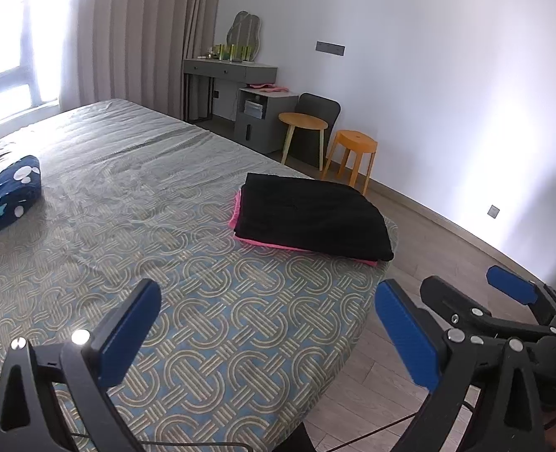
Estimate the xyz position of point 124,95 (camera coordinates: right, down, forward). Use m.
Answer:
(-1.405, -1.185, 1.824)

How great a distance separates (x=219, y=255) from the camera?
411mm

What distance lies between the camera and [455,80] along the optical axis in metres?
1.232

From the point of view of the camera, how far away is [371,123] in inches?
70.36

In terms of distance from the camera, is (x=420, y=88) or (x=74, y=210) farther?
(x=420, y=88)

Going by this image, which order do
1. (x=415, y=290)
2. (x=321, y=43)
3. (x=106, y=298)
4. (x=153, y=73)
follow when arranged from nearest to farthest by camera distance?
(x=106, y=298), (x=415, y=290), (x=321, y=43), (x=153, y=73)

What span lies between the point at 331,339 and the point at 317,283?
0.097m

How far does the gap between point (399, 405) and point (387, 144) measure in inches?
68.30

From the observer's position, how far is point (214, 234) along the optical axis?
1.481 ft

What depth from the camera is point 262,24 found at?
1897 millimetres

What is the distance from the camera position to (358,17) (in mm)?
1402

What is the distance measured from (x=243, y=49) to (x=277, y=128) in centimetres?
94.0

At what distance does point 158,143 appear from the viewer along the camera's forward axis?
74.5 cm

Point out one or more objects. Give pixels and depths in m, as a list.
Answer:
- pink garment [235, 212]: 0.479 m
- bed [119, 213]: 0.460 m

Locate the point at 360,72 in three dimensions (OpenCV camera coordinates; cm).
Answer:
(65.0, -116.4, 164.2)

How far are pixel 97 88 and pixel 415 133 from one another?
2.619 m

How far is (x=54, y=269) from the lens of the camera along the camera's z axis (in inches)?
12.62

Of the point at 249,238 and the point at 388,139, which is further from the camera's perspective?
the point at 388,139
